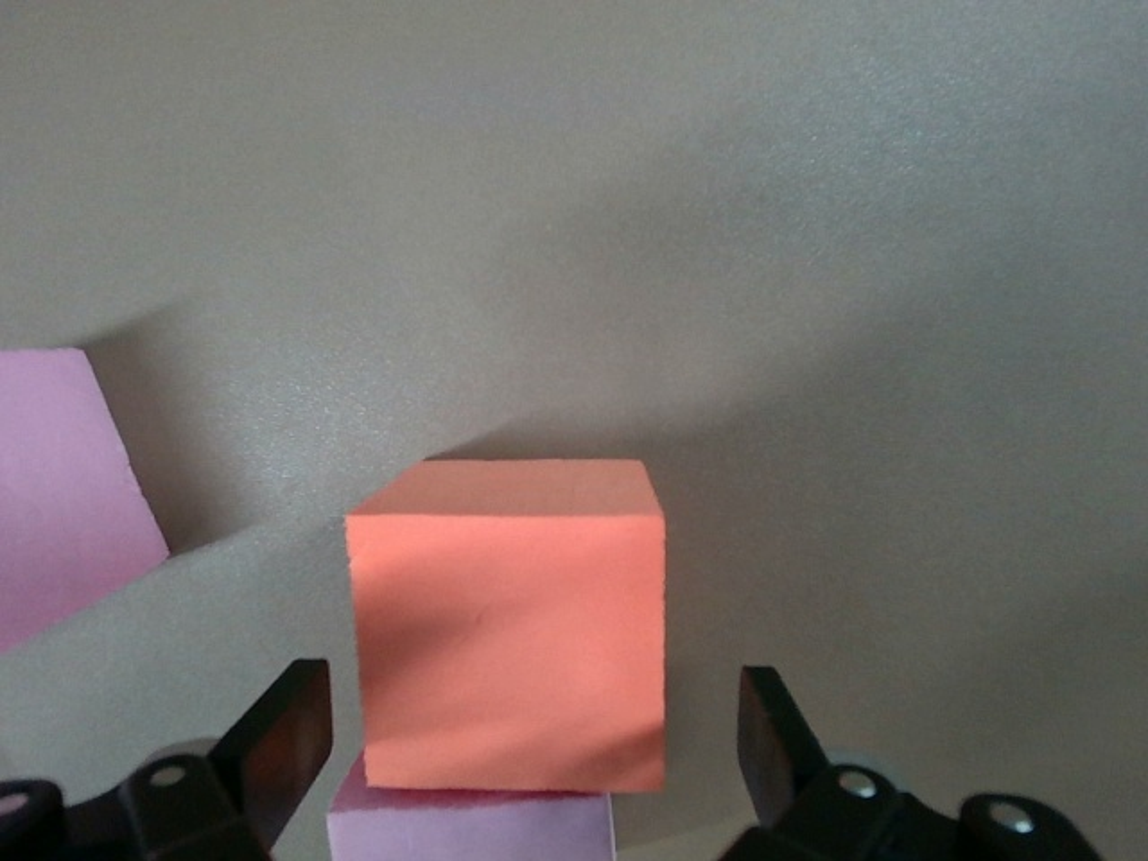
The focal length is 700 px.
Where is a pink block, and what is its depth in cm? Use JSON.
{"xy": [81, 537], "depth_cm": 17.1}
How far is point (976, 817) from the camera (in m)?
0.096
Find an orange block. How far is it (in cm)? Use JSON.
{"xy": [508, 578], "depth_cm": 13.7}
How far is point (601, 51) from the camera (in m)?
0.177
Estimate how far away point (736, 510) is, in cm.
19.5
